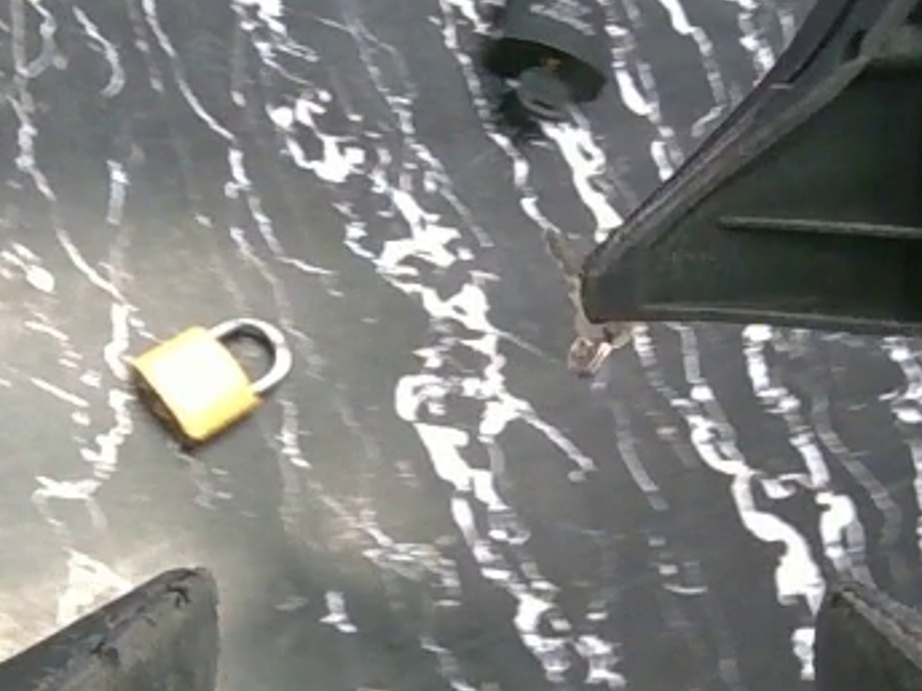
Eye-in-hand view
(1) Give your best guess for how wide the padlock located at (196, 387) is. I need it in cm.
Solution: 3.9 centimetres or so.
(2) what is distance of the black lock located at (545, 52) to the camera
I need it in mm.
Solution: About 543 millimetres from the camera.
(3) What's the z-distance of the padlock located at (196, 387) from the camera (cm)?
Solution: Its depth is about 42.2 centimetres.
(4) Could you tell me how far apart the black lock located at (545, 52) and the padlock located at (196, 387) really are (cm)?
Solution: My estimate is 24.2 centimetres.
